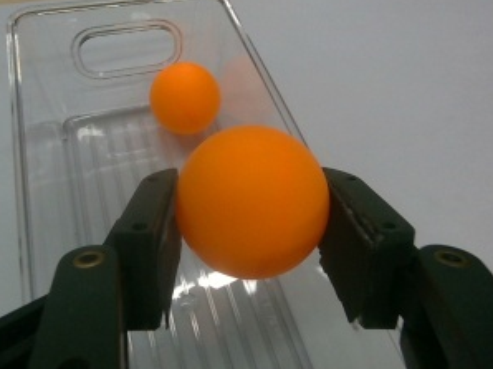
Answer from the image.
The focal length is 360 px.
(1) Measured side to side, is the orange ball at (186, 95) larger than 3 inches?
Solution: No
